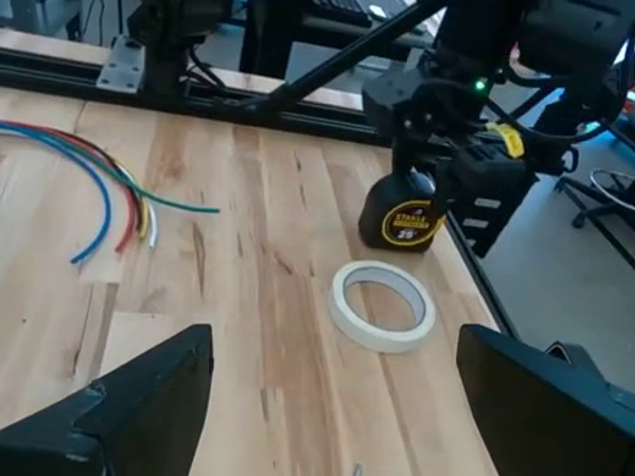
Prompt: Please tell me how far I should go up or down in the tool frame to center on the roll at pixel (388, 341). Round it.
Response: 14 cm down.

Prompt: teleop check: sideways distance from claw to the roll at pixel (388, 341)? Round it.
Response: 6 cm right.

